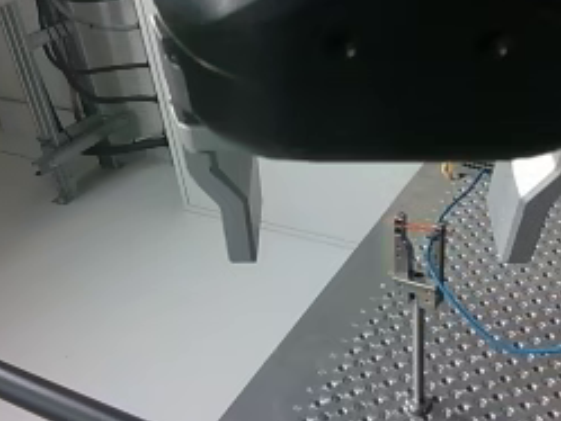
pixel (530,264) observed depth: 63.5 centimetres
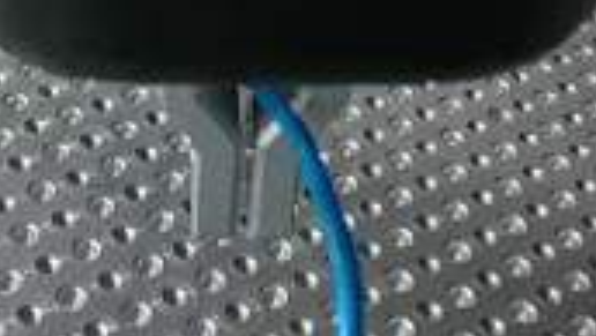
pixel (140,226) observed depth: 33.9 centimetres
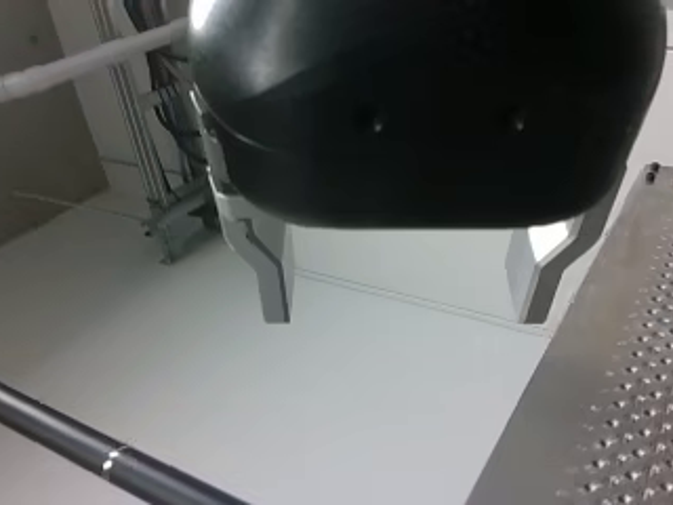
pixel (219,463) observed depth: 135.0 centimetres
